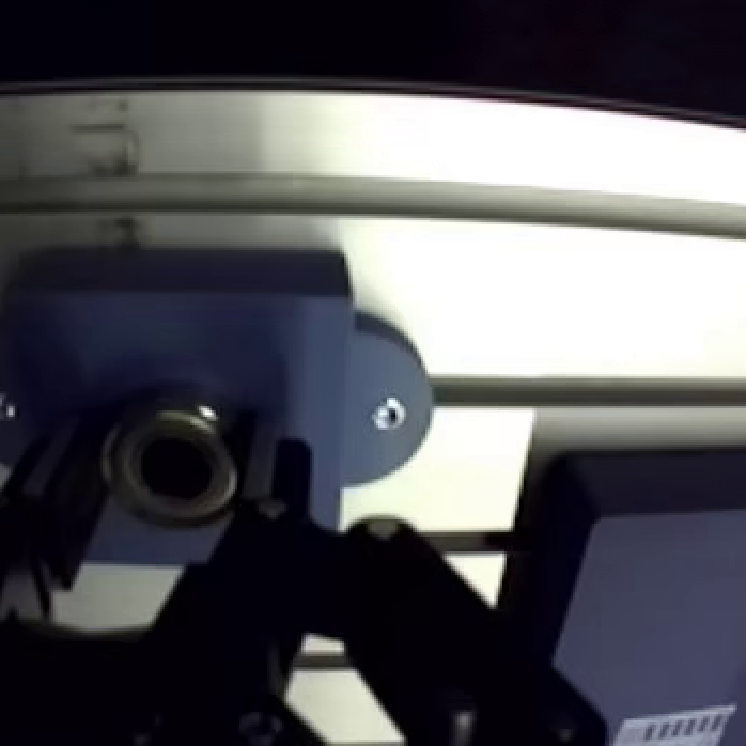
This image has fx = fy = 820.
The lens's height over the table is 18.6 cm.
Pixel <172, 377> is 2.3 cm above the table.
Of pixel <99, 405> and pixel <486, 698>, pixel <486, 698> is higher.
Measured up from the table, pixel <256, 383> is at 2.4 cm.
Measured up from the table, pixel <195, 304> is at 2.4 cm.
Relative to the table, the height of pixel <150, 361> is 2.3 cm.
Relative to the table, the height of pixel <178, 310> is 2.4 cm.
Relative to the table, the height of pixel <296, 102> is 0.0 cm.
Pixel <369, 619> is 8.9 cm above the table.
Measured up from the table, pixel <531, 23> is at 0.0 cm.
